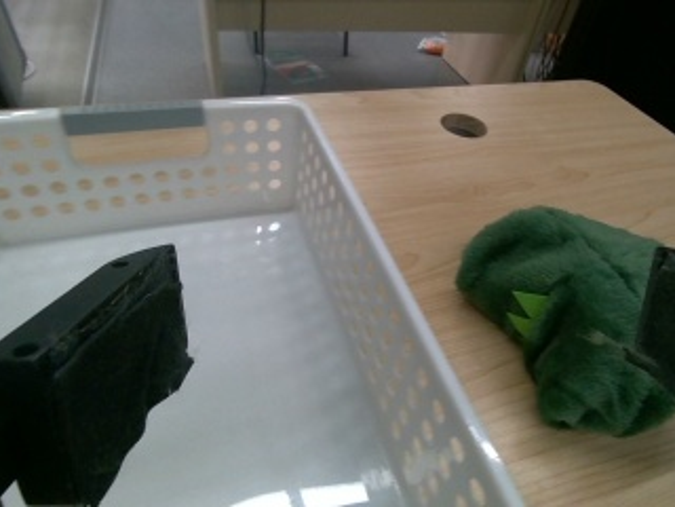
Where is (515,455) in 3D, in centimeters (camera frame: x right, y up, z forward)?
(9.2, -10.4, 23.0)

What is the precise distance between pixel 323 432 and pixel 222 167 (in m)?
0.184

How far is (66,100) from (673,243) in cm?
186.5

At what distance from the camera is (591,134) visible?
0.484m

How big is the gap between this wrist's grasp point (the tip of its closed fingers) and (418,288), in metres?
0.198

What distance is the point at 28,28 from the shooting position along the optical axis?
205.5 cm

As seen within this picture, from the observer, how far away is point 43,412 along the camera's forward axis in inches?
2.29

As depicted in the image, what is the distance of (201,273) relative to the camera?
29.8 centimetres

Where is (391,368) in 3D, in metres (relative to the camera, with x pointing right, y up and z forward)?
(0.025, -0.053, 0.211)

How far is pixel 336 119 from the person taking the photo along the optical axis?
0.453 meters

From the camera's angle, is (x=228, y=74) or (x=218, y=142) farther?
(x=228, y=74)

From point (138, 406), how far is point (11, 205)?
27.6 cm

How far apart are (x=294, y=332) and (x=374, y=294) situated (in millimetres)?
73

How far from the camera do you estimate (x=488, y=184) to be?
397 millimetres

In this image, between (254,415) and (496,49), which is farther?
(496,49)

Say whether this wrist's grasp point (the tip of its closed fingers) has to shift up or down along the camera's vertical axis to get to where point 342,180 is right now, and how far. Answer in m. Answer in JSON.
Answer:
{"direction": "up", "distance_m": 0.047}

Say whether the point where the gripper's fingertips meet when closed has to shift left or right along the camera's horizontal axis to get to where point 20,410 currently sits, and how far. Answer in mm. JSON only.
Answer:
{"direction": "left", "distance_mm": 55}

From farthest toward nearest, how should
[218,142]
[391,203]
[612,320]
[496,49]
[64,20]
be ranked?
[64,20] → [496,49] → [391,203] → [218,142] → [612,320]

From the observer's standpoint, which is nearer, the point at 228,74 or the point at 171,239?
the point at 171,239

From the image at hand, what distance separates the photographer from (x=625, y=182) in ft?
1.387

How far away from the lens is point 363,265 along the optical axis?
22.8 centimetres

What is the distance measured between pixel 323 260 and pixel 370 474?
128mm

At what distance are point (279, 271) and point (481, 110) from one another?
0.326 metres

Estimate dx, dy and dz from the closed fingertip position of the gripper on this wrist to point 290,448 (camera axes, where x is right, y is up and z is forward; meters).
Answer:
(-0.039, -0.088, 0.112)

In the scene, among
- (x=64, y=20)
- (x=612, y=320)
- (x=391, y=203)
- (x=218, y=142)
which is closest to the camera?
(x=612, y=320)

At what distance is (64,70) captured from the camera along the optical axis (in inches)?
71.70

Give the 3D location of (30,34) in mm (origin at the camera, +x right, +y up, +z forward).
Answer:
(-1302, 930, 2012)
